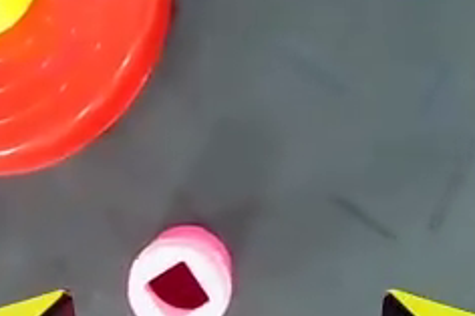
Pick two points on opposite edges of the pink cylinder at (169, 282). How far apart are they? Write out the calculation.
Actual size ~ 3.4 cm
Opposite edges: (129, 282), (232, 282)
Apparent size = 232 - 129 = 103 px
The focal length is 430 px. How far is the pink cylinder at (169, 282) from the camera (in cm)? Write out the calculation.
Distance = focal length * actual size / apparent size = 430 * 3.4 / 103 = 14.2 cm
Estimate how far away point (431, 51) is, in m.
0.21
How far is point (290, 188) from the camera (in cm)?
19.5
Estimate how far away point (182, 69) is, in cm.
19.9
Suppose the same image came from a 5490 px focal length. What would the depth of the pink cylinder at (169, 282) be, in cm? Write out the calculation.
Distance = focal length * actual size / apparent size = 5490 * 3.4 / 103 = 181.2 cm
